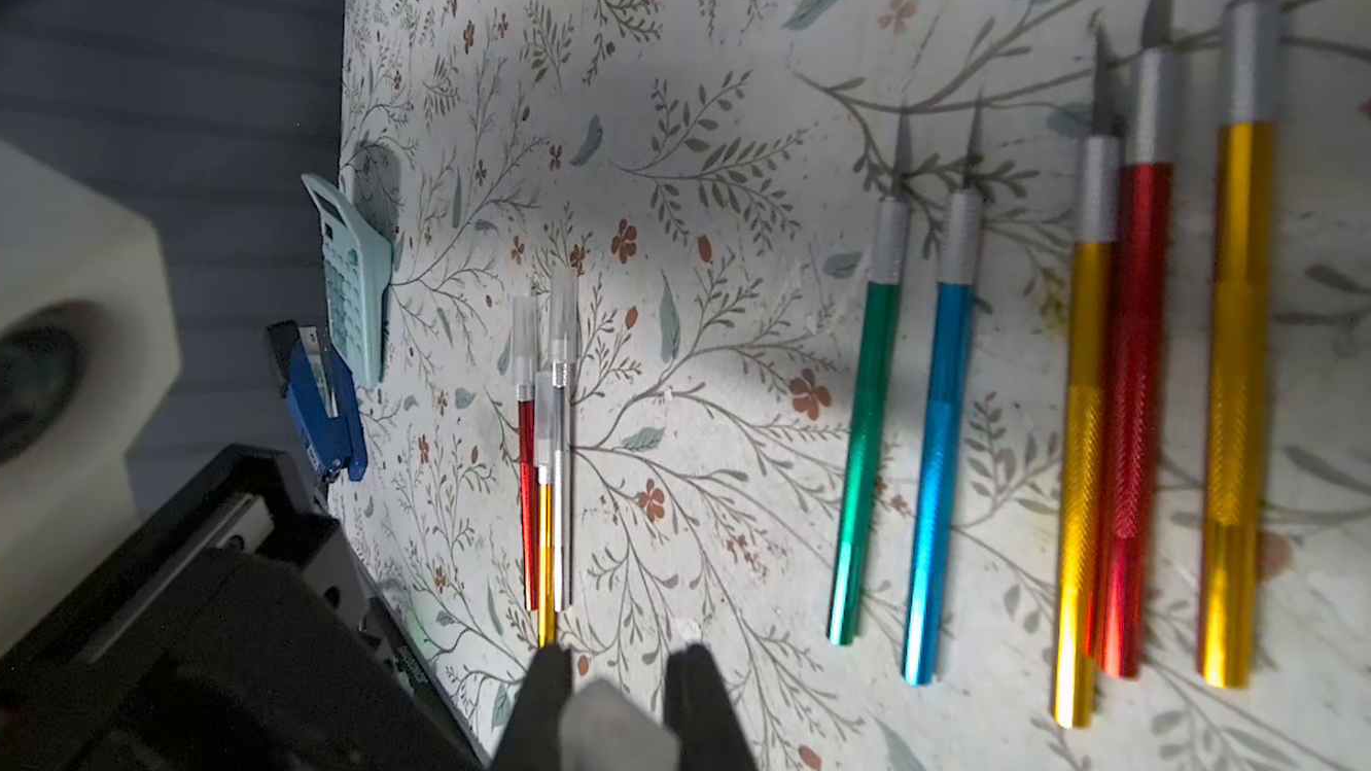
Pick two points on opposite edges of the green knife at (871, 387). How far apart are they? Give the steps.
Actual size ~ 13.3 cm
Edges: (839, 645), (905, 116)
Apparent size = sqrt((905 - 839)**2 + (645 - 116)**2) = 533 px
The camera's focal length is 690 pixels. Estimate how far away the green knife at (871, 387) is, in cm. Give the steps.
Distance = focal length * actual size / apparent size = 690 * 13.3 / 533 = 17.2 cm
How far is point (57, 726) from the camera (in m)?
0.093
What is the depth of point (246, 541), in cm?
13.5
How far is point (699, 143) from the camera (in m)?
0.246
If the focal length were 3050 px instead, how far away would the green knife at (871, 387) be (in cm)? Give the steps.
Distance = focal length * actual size / apparent size = 3050 * 13.3 / 533 = 76.1 cm
